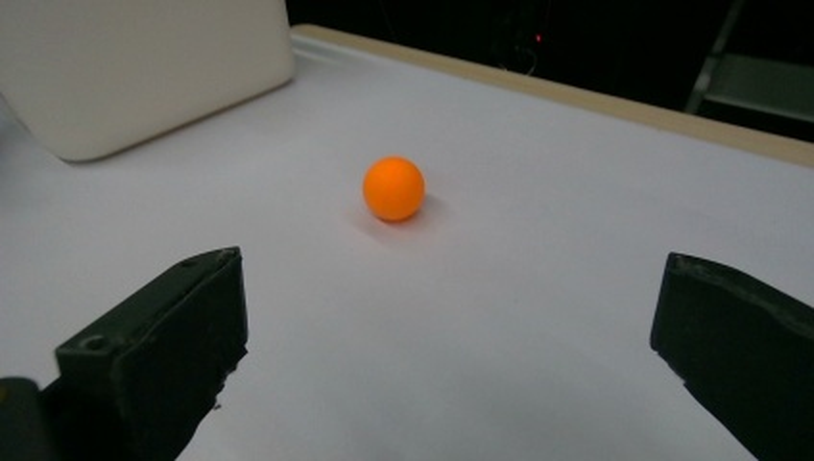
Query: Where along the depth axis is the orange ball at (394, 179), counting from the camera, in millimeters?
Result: approx. 251 mm
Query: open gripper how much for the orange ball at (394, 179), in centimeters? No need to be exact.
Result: approx. 4 cm
